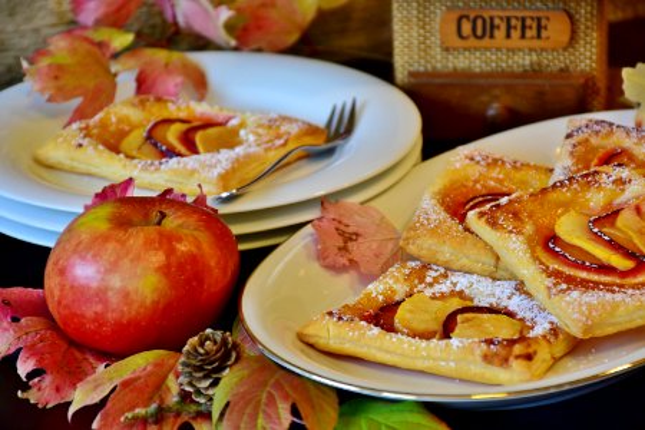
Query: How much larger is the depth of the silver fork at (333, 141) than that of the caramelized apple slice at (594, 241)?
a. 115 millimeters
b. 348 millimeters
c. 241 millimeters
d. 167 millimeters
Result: d
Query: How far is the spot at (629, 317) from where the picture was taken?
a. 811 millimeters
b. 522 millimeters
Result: b
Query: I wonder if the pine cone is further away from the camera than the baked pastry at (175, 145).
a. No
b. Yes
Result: a
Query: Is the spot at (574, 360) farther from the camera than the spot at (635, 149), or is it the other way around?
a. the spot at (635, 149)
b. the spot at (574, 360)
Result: a
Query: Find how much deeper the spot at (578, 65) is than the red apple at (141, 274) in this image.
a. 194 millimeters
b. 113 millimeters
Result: a
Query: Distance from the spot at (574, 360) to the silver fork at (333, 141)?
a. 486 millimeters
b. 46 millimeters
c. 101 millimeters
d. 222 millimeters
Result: d
